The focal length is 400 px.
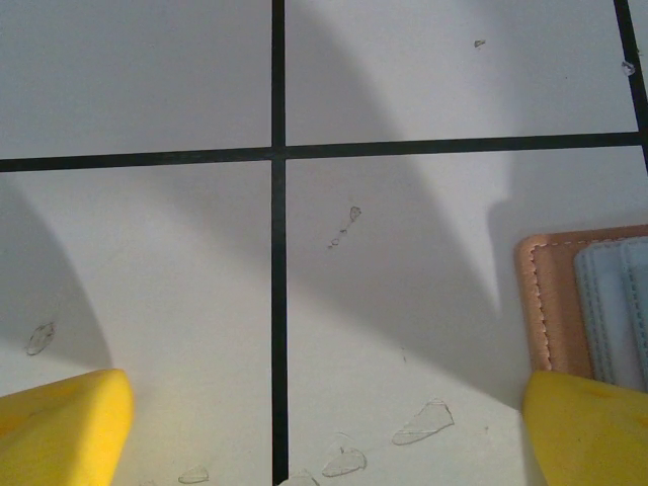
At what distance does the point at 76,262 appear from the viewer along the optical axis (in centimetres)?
10.7

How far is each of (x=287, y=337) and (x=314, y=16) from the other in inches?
3.67

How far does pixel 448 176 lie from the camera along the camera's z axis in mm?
107

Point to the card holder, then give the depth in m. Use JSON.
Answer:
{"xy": [585, 304], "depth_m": 0.092}

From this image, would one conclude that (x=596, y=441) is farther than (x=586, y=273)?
No

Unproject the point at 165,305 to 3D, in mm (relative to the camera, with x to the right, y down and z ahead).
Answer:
(-41, 16, 103)

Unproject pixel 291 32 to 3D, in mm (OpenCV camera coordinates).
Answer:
(-9, -63, 118)

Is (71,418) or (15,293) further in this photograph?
(15,293)

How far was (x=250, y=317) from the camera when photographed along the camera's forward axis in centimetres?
10.2

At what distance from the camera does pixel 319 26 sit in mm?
118

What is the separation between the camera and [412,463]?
93 mm

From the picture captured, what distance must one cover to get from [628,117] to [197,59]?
12.2 cm

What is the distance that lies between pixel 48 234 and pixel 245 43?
3.06 inches

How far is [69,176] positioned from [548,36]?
0.466 ft

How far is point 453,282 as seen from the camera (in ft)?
0.33

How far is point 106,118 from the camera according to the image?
4.52 inches

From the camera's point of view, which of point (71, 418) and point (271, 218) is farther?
point (271, 218)

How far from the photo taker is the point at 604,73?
0.11 m
